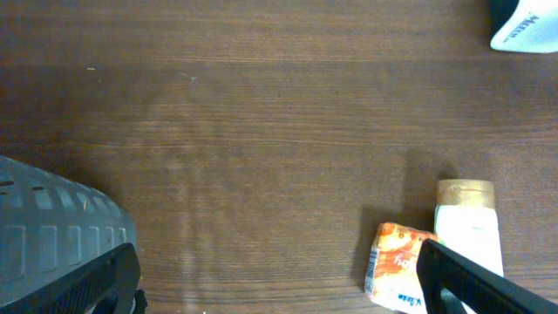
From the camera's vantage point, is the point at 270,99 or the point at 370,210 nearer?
the point at 370,210

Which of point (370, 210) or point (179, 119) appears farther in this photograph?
point (179, 119)

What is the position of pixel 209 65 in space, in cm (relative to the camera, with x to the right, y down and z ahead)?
(-8.5, -11.2, 34.2)

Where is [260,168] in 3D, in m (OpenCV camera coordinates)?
(-0.022, 0.012, 0.314)

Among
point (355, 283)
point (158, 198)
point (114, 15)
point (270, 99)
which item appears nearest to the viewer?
point (355, 283)

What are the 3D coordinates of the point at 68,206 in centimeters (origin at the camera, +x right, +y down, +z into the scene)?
(-14.1, 3.2, 18.7)

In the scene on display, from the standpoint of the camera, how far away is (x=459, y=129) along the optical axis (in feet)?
1.050

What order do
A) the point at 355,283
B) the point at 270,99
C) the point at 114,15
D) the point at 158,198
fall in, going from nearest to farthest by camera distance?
the point at 355,283 < the point at 158,198 < the point at 270,99 < the point at 114,15

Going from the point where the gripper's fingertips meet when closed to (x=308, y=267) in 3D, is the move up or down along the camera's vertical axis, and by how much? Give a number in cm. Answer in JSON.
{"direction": "down", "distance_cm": 7.8}

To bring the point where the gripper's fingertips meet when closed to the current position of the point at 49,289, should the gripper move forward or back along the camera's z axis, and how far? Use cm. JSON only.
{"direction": "back", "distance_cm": 2.9}

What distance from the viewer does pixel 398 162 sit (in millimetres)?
313

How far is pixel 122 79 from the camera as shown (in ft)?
1.115

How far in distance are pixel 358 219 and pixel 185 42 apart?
29.4cm

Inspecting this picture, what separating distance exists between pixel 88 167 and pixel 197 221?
0.461ft

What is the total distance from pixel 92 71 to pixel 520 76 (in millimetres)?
515

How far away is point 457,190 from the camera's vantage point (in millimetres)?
268

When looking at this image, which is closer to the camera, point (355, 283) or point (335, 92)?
point (355, 283)

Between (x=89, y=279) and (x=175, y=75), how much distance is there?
30.6cm

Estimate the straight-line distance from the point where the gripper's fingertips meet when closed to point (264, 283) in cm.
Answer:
21.4

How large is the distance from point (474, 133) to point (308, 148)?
0.191 metres

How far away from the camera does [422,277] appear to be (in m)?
0.091

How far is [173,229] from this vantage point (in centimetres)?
30.0

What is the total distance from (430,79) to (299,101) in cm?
15.8

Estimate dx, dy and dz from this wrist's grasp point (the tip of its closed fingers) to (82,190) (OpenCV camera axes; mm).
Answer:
(-158, -8, 130)

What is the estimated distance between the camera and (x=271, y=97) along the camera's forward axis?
332 millimetres

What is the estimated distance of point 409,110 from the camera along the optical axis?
1.070 ft

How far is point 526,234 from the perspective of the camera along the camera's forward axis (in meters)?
0.294
